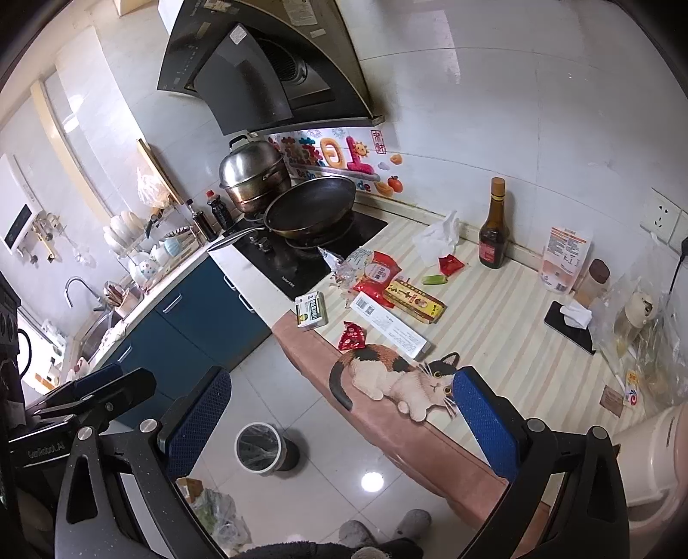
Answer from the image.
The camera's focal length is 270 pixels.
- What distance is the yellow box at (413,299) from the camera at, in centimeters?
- 58.4 cm.
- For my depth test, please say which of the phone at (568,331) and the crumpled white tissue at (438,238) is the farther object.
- The crumpled white tissue.
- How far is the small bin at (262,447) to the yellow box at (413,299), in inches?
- 40.4 in.
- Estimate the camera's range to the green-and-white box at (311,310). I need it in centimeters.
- 67.0 cm.
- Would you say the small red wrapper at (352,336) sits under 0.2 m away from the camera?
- Nope.
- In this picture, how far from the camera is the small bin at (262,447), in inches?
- 42.7 in.
